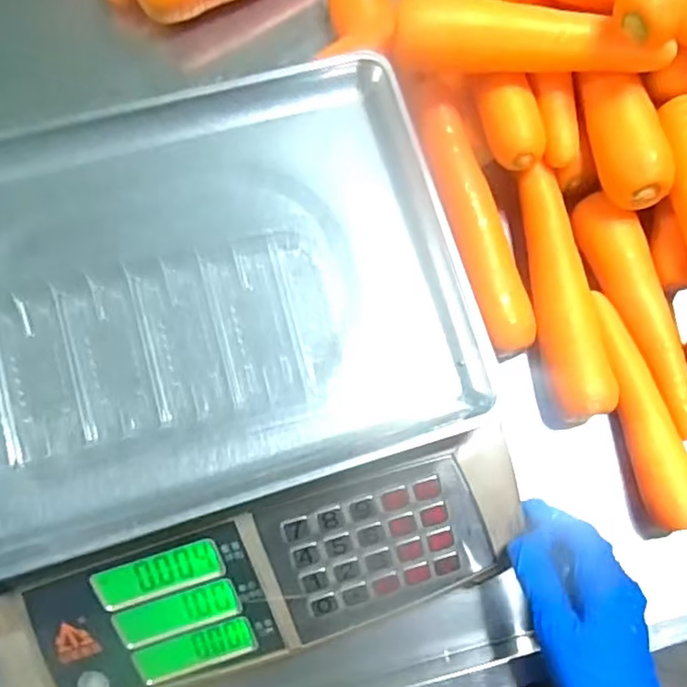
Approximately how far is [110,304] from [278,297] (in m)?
0.094

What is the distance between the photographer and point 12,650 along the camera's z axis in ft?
1.339

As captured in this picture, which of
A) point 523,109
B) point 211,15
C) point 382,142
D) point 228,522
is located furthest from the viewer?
point 211,15

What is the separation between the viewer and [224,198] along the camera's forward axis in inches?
16.95

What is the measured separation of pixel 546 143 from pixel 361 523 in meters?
0.303

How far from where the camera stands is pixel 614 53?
46.1 cm

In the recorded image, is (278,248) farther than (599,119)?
No

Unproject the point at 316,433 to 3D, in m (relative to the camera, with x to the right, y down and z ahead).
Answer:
(-0.013, 0.055, 0.386)

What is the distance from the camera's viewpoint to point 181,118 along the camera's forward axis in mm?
448

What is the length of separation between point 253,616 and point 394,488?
0.409 ft

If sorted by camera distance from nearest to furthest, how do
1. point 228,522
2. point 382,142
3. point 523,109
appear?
point 228,522 < point 382,142 < point 523,109

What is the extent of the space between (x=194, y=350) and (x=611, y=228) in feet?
1.042

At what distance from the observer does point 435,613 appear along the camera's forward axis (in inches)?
17.22

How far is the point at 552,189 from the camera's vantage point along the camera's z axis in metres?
0.495

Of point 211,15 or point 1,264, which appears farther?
point 211,15

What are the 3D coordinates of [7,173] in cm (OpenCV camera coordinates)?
(-18.5, -9.1, 43.2)

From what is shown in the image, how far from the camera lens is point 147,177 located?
43.6 centimetres

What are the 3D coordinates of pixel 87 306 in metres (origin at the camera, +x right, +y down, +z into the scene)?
(-0.141, -0.016, 0.411)

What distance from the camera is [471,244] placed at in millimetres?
483

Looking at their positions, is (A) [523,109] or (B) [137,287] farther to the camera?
(A) [523,109]

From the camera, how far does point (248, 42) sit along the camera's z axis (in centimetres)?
61.3

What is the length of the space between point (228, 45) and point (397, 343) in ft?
1.144

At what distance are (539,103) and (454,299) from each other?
19.2 cm
